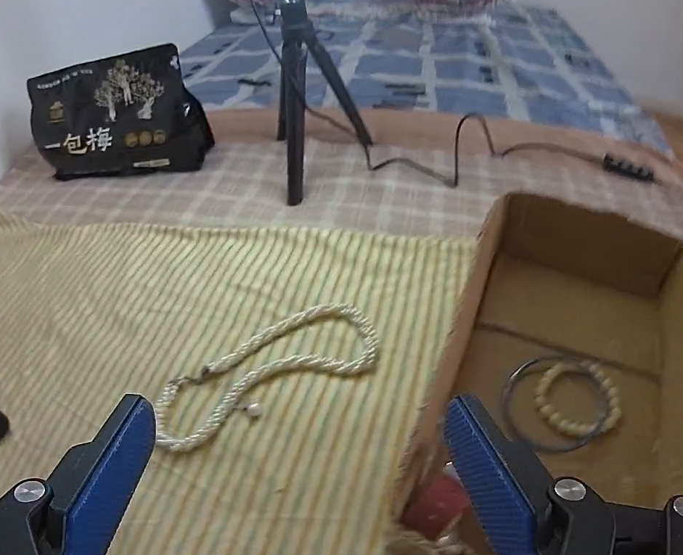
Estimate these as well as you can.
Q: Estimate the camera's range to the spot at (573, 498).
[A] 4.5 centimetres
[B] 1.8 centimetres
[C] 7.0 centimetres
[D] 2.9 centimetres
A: C
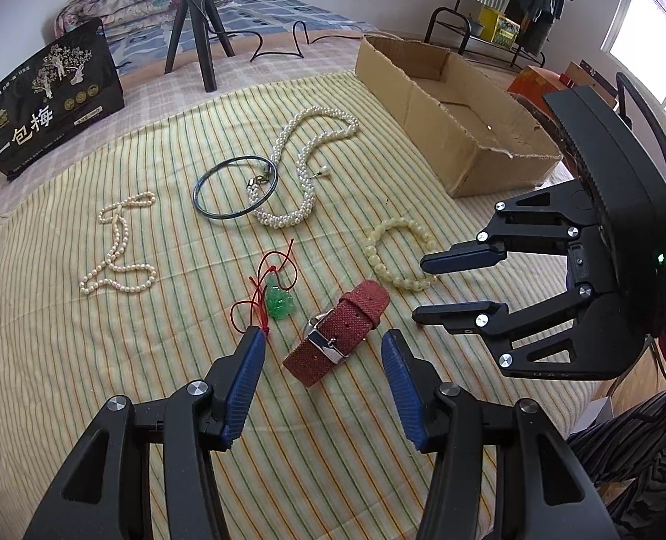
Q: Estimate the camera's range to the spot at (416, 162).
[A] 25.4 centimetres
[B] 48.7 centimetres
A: A
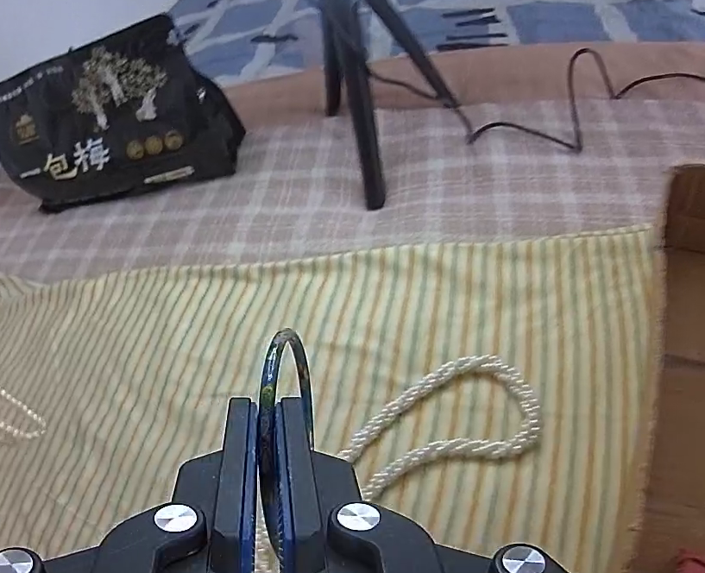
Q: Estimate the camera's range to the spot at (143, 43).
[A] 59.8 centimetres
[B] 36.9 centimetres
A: B
